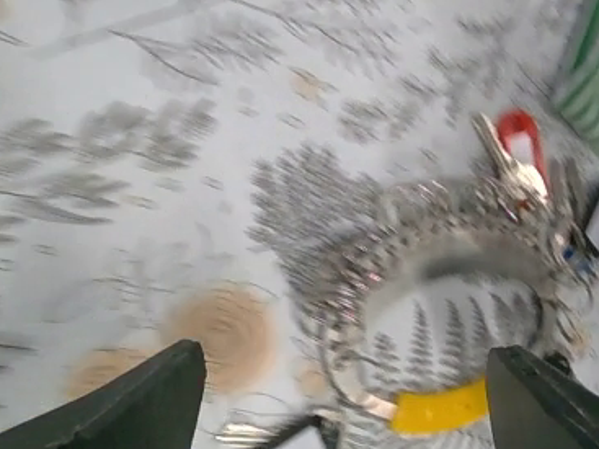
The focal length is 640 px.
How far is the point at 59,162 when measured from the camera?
8.24 inches

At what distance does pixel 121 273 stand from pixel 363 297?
94 mm

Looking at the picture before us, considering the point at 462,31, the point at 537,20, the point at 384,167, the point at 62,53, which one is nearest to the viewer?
the point at 62,53

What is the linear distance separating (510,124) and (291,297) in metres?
0.14

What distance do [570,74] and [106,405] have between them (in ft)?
0.92

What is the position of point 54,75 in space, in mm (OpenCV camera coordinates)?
(-76, -46, 210)

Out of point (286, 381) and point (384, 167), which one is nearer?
point (286, 381)

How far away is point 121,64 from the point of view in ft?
0.72

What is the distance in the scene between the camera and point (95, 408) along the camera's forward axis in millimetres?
100

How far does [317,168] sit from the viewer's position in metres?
0.25

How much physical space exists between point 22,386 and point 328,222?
0.397 feet

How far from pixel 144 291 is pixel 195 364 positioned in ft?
0.27

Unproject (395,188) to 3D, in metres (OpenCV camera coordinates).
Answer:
(0.041, -0.015, 0.266)

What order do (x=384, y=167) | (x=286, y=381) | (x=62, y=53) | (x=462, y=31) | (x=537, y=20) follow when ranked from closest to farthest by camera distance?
(x=62, y=53)
(x=286, y=381)
(x=384, y=167)
(x=462, y=31)
(x=537, y=20)

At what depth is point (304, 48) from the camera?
0.817 feet

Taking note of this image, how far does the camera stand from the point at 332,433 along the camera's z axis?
24.7 cm

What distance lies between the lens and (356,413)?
0.26m

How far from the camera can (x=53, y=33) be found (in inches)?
8.27

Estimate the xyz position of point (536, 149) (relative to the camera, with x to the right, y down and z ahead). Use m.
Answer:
(0.113, -0.036, 0.298)

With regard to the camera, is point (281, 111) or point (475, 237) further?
point (475, 237)

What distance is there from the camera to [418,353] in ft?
0.88

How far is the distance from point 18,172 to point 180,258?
0.06 meters
